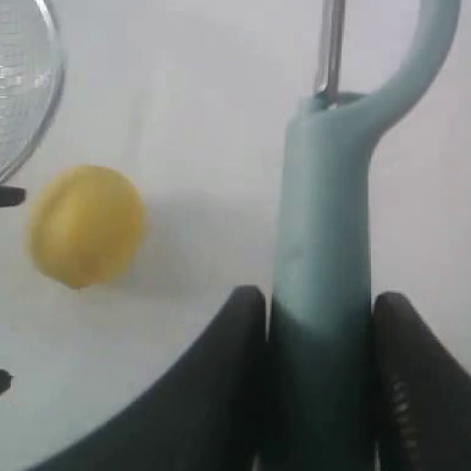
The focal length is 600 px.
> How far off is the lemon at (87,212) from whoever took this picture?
311 millimetres, roughly.
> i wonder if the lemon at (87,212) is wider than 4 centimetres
yes
